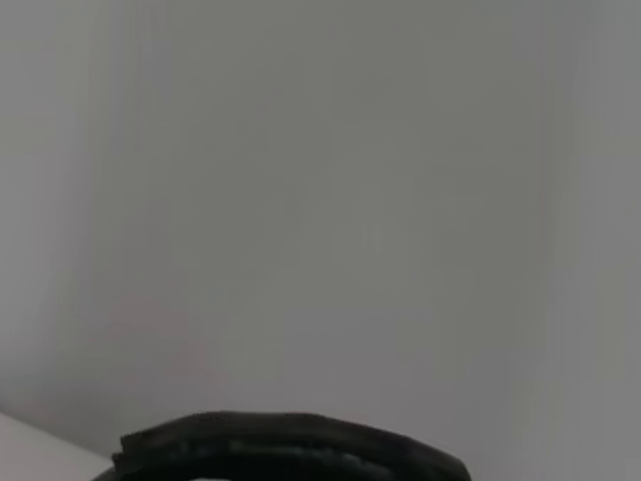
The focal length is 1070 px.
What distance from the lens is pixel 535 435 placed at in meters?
0.467

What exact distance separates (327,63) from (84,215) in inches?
6.88

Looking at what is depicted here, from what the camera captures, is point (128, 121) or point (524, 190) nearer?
point (524, 190)

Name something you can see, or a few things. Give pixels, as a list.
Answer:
- handle [345,460]

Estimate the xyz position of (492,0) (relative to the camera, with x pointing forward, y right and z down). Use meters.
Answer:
(0.462, 0.075, -0.104)

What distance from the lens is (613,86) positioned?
0.434 meters

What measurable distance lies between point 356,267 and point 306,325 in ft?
0.136

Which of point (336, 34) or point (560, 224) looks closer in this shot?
point (560, 224)

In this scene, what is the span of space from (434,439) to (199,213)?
0.168 metres

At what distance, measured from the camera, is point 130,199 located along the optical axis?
0.583 metres

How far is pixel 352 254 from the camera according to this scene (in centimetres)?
51.0

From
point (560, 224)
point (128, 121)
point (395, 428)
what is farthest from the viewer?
point (128, 121)

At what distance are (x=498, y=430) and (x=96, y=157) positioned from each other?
26.6cm

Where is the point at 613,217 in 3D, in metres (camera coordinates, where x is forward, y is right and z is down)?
(0.438, 0.121, -0.010)

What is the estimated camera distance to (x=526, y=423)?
18.47 inches

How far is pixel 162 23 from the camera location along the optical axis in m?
0.564

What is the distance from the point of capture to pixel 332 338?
51.8 cm

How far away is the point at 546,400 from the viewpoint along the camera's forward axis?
463 mm
